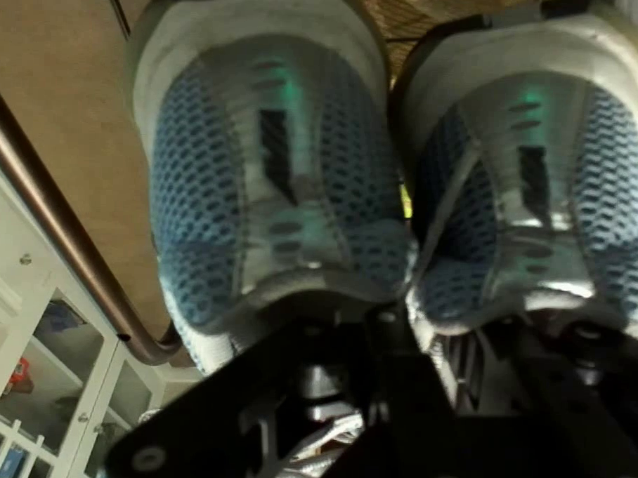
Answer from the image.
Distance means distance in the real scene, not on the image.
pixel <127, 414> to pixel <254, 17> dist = 2.481m.
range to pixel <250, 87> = 0.133m.
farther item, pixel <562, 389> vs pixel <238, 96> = Pixel <238, 96>.
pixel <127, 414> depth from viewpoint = 2.313m.
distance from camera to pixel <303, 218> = 0.125m.
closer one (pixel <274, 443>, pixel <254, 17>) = Pixel <274, 443>.
